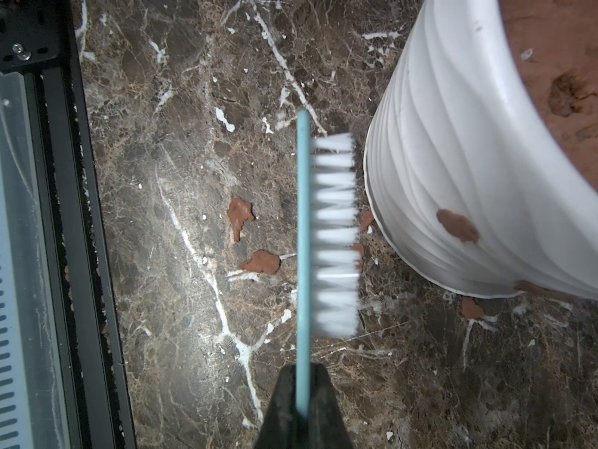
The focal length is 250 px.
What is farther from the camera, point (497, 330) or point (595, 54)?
point (497, 330)

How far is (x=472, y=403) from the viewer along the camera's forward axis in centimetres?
22.7

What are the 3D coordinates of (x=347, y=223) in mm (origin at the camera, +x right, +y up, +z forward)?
(16, 0, 85)

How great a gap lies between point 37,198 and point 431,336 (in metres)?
0.41

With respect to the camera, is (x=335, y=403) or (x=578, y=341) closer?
(x=335, y=403)

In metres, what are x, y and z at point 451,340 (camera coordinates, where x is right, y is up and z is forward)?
(0.144, -0.102, 0.234)

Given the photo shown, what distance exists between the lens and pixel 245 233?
0.25 metres

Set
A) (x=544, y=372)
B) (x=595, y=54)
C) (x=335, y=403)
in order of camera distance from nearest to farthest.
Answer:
1. (x=335, y=403)
2. (x=595, y=54)
3. (x=544, y=372)

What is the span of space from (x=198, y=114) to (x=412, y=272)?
265mm

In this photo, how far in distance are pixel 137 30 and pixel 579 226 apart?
38.8 cm

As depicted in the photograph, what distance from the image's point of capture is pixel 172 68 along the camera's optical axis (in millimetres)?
275

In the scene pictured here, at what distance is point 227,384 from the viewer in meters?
0.23

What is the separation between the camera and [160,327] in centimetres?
24.1

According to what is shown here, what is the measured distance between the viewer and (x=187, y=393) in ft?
0.76

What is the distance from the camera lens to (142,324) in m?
0.24

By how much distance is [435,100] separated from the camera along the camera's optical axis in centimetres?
10.1

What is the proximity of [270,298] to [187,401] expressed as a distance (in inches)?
4.57
